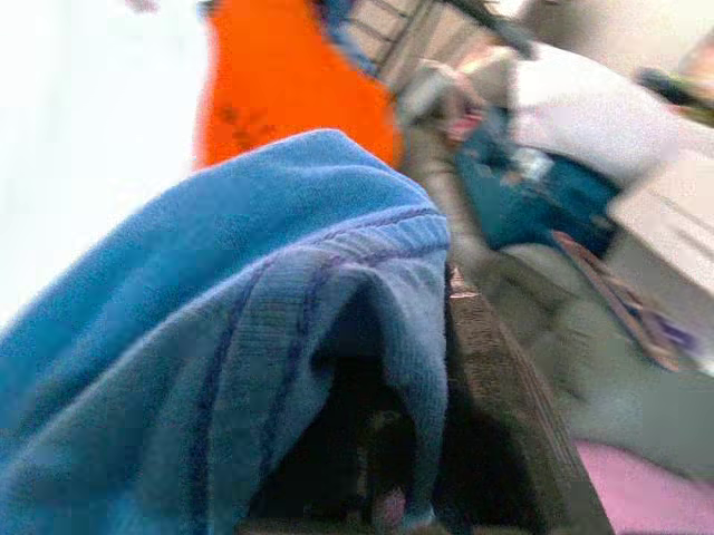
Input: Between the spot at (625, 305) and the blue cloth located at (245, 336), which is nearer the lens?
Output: the blue cloth located at (245, 336)
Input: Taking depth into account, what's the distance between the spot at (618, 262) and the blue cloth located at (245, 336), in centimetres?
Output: 105.1 cm
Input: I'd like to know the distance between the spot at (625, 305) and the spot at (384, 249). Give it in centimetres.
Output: 92.9 cm
